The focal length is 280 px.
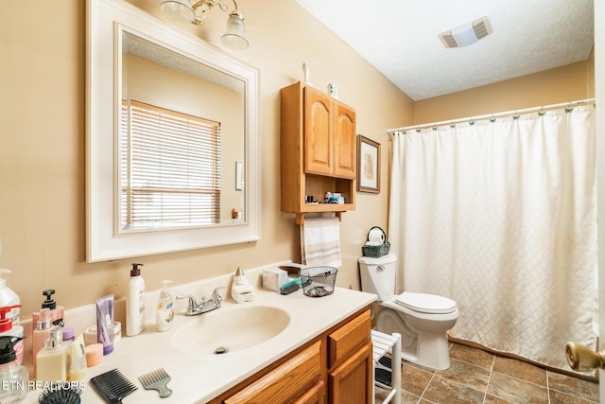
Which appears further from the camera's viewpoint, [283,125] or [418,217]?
[418,217]

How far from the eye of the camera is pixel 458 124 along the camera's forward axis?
8.10ft

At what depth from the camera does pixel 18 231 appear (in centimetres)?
79

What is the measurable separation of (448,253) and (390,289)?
2.09 feet

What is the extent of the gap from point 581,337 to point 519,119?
161 cm

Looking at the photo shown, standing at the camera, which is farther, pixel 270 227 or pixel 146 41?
pixel 270 227

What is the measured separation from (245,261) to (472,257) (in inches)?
77.3

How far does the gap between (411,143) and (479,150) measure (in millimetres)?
554

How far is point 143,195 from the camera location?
1.04 m

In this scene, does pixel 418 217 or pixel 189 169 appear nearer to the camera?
pixel 189 169

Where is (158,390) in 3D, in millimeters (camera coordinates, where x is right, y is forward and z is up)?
(-332, 654, -434)

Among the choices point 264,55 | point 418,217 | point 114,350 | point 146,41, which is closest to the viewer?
point 114,350

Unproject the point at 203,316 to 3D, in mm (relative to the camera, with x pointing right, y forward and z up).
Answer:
(-377, 1084, -437)

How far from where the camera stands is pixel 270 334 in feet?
3.69

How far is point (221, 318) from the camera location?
3.71ft

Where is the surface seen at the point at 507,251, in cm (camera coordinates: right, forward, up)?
(162, 225, -39)

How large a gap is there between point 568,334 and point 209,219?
8.39ft

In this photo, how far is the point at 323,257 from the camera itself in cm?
175

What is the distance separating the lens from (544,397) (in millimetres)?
1771

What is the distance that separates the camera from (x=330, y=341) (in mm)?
1045

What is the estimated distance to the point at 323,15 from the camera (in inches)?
72.0

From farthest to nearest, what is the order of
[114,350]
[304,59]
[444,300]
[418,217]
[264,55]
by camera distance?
[418,217] → [444,300] → [304,59] → [264,55] → [114,350]

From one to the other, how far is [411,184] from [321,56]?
1.41 metres
